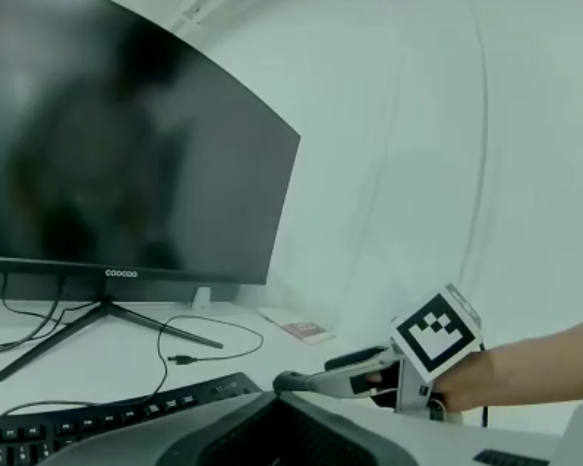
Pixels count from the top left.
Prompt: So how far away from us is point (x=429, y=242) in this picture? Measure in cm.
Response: The depth is 53.1 cm.

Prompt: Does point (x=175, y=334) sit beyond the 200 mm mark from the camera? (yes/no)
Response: yes

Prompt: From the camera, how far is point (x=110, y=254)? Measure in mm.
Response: Estimated at 233 mm.

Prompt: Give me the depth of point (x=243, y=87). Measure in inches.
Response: Looks like 14.6 in.

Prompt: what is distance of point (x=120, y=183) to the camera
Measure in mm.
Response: It's 238 mm away.

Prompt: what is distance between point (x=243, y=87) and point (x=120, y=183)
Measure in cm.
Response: The distance is about 26.6 cm.

